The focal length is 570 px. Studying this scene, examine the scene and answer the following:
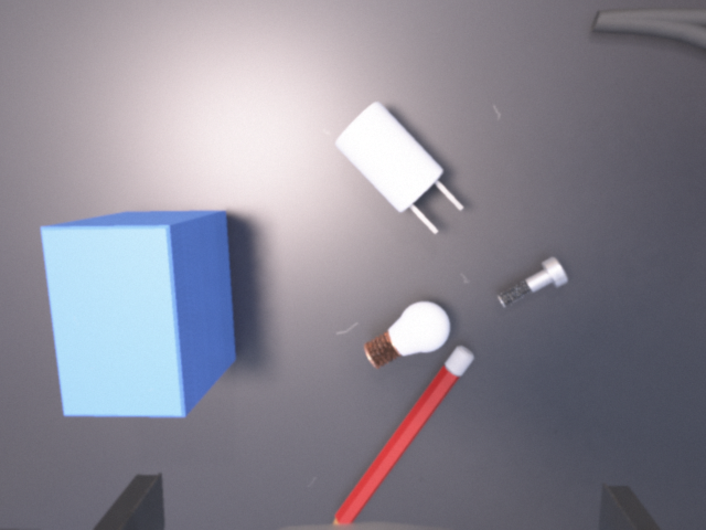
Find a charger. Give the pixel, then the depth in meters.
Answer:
[392, 159], 0.201 meters

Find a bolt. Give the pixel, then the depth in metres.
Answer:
(537, 282), 0.219 metres

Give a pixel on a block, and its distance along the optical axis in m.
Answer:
(140, 310), 0.185 m

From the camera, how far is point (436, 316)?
217mm

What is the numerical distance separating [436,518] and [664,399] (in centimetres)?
10.9

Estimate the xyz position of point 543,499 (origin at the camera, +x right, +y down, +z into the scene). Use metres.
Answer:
(0.082, 0.101, 0.244)

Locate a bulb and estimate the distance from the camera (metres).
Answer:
(410,335), 0.217 metres

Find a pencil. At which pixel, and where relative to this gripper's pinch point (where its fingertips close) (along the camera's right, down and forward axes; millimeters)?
[405, 435], offset (17, 25, 128)

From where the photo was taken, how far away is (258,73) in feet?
0.733

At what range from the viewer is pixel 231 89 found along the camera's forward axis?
0.226 meters

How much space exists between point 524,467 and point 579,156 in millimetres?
132

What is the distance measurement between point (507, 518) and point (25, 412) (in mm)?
219

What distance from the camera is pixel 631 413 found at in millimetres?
233

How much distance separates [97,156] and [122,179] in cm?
1.4

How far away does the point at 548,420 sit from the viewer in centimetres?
23.7

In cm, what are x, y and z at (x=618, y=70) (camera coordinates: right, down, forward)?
(9.9, -7.3, 21.0)

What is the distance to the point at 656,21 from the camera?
0.199 m

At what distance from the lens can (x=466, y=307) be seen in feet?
0.761

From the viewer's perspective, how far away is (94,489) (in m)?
0.264
